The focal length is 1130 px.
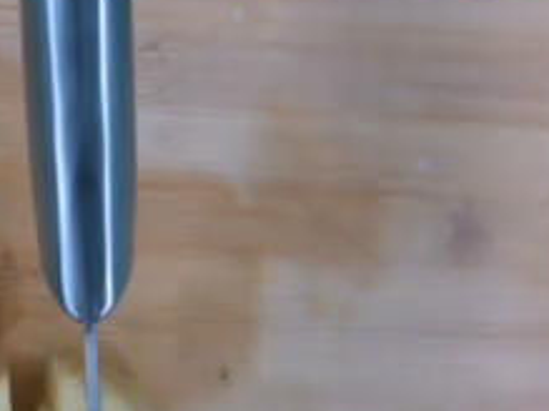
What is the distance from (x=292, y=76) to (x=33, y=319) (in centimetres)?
10.1

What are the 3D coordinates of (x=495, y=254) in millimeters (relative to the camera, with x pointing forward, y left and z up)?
(345, -64, -14)

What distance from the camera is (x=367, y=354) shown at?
13.33 inches

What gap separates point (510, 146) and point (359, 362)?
77mm

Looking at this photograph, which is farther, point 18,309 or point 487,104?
point 487,104

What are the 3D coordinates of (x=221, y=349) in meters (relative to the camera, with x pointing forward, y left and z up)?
(0.329, 0.015, -0.042)

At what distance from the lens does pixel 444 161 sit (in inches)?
13.38

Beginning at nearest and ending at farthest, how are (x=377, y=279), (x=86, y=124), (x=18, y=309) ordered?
(x=86, y=124) < (x=18, y=309) < (x=377, y=279)

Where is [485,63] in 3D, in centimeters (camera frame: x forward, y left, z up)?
(34.1, -6.0, 4.1)

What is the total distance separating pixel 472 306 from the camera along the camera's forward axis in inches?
13.57

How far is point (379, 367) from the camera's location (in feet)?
1.11

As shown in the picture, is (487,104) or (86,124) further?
(487,104)

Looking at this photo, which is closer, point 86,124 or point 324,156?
point 86,124

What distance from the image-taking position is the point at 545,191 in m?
0.35

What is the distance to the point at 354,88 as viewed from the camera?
1.089 ft

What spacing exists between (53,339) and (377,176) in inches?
4.11

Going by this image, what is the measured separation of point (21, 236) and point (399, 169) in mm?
111

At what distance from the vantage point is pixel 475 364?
1.135 feet

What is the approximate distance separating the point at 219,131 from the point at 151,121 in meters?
0.02

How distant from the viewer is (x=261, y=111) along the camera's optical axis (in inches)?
12.85

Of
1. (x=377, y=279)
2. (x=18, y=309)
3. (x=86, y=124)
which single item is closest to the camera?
(x=86, y=124)

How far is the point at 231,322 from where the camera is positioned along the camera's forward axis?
329 millimetres
